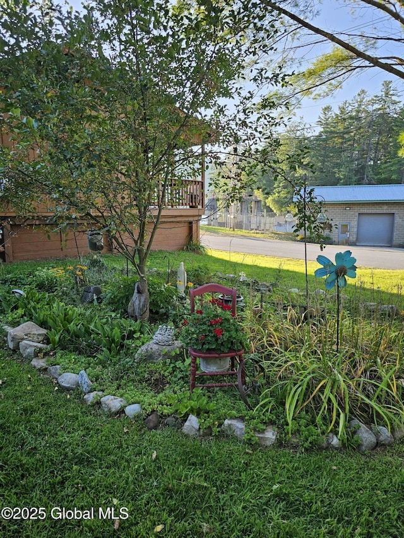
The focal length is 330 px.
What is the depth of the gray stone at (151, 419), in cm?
212.3
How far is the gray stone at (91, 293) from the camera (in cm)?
418.4
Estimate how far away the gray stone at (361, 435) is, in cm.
198.1
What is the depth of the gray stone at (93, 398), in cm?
233.6
